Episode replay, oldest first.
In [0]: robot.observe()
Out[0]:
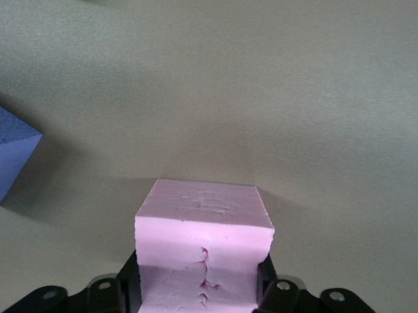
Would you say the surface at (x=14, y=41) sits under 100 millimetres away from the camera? No
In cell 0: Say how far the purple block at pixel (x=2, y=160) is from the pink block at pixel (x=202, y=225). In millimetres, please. 113 millimetres
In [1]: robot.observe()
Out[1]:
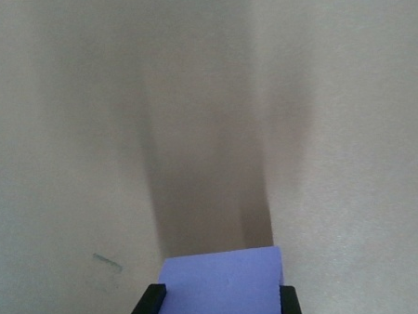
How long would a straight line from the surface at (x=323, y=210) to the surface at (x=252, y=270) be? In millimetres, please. 63 millimetres
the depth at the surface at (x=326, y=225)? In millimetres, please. 199 millimetres
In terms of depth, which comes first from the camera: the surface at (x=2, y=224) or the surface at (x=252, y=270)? The surface at (x=252, y=270)
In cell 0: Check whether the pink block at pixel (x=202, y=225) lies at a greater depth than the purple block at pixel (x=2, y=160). No
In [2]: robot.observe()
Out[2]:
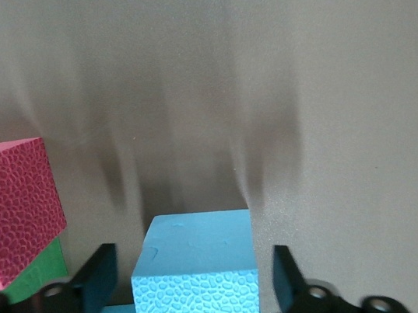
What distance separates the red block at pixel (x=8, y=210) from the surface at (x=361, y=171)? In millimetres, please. 190 millimetres
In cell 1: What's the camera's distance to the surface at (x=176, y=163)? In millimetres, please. 207 millimetres
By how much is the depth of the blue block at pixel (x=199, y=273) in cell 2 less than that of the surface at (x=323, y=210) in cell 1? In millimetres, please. 71 millimetres
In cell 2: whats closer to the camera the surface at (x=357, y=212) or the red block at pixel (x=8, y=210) The red block at pixel (x=8, y=210)
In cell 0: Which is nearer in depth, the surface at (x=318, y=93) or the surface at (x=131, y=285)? The surface at (x=131, y=285)
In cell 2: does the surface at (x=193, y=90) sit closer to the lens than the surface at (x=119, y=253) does Yes
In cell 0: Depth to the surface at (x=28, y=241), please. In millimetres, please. 193 millimetres
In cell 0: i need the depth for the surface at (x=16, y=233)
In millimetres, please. 192 millimetres
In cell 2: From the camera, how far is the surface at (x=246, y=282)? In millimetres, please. 127 millimetres
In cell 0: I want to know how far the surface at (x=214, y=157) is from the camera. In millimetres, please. 178 millimetres
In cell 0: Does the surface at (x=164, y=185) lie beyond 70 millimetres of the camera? Yes
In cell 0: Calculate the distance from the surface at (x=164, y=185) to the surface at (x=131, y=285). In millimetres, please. 61 millimetres
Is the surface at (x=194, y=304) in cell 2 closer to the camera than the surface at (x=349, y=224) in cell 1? Yes
